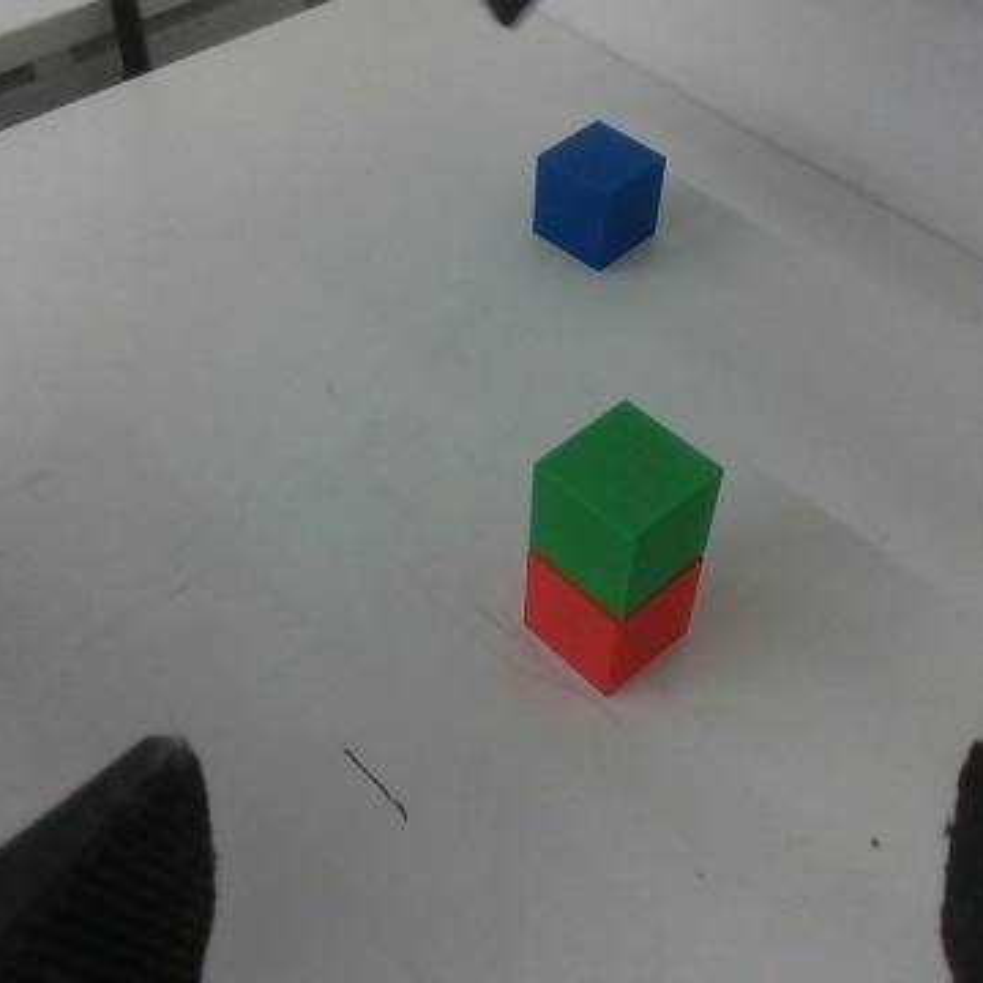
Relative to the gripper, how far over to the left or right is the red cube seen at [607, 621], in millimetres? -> right by 28
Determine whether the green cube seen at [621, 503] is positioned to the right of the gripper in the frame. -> yes
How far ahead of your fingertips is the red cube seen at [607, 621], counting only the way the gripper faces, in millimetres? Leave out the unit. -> 327
